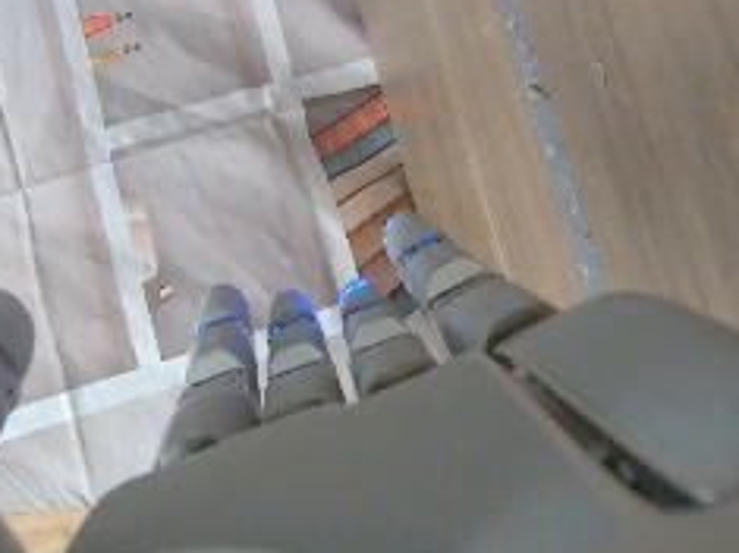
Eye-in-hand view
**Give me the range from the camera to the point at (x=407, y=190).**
It's 53.5 centimetres away.

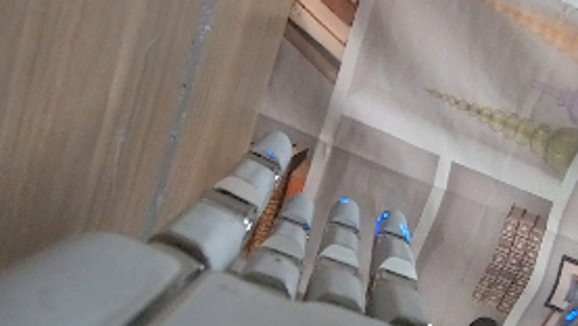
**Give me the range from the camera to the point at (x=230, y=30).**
It's 35.2 centimetres away.

